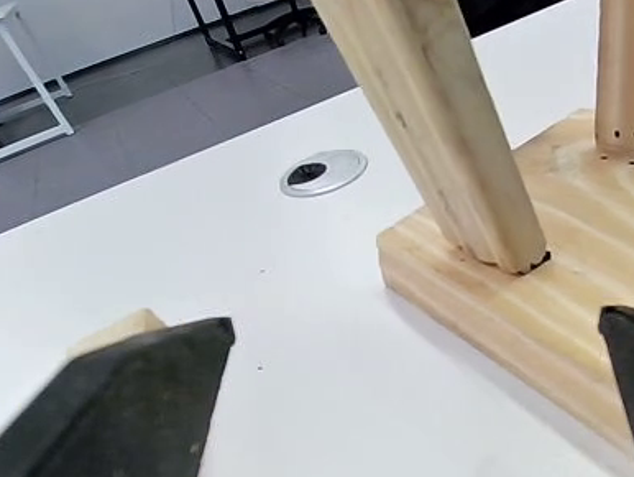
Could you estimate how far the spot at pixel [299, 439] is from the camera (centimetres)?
18.7 cm or so.

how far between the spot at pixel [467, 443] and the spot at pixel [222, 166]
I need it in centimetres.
Roughly 31.8 cm in a straight line.

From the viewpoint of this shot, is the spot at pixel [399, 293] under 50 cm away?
Yes.

